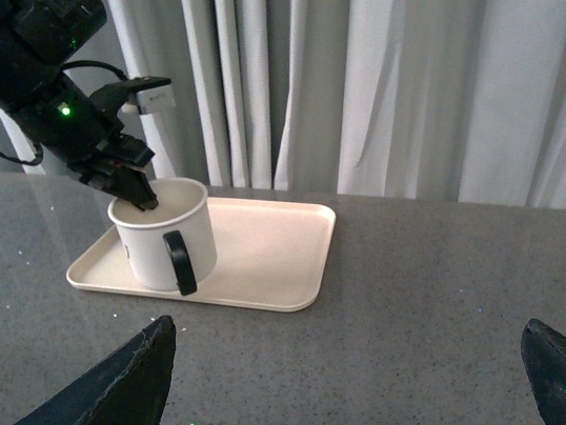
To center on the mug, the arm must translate left.
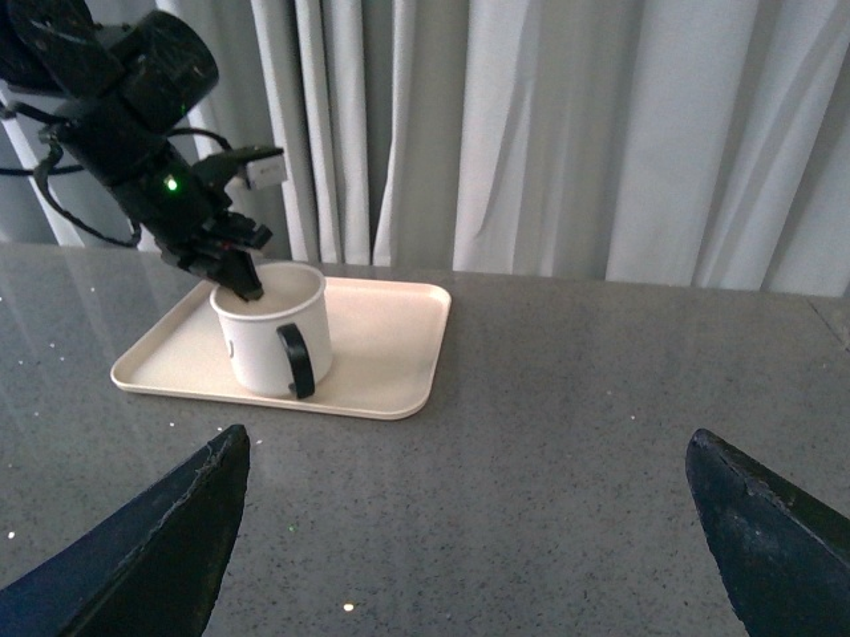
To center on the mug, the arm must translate left.
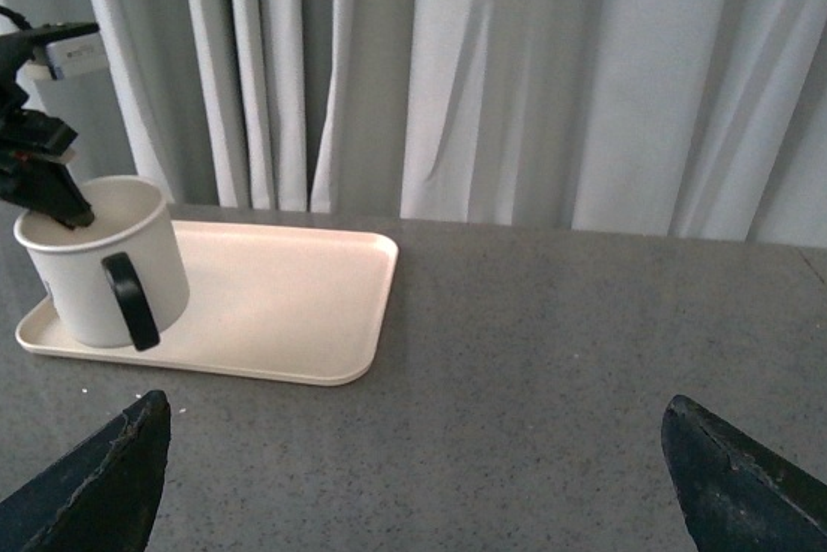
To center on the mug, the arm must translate left.
